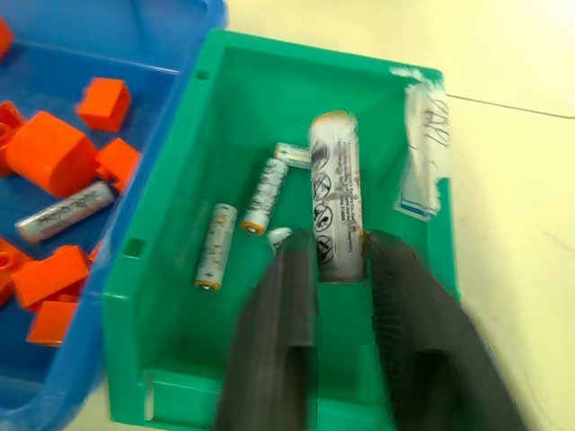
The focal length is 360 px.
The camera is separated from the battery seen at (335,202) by 10.5 cm.
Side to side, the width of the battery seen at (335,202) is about 1.5 cm.
